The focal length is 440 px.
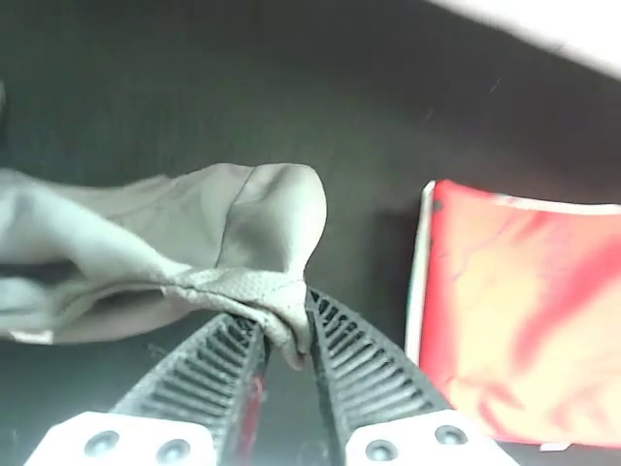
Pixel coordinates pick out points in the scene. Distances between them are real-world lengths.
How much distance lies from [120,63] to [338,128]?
159 millimetres

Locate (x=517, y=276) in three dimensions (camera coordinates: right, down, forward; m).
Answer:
(0.117, 0.026, 0.267)

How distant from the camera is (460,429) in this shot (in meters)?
0.078

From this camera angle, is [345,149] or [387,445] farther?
[345,149]

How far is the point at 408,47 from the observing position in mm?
345

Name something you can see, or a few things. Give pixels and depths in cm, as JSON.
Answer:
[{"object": "red shirt", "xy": [524, 311], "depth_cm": 26.1}]

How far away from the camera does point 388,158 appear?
0.330 metres

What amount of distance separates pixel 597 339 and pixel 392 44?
0.251 metres

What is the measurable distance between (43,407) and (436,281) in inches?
10.07

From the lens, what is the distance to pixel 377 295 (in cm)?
31.5

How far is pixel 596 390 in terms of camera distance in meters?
0.253

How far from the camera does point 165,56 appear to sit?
31.3 cm

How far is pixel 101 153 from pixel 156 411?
0.261 meters

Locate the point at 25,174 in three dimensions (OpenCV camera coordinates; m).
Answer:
(-0.197, -0.039, 0.290)

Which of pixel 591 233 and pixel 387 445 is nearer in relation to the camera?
pixel 387 445

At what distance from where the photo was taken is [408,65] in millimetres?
342

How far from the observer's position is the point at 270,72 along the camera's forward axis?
0.325 meters
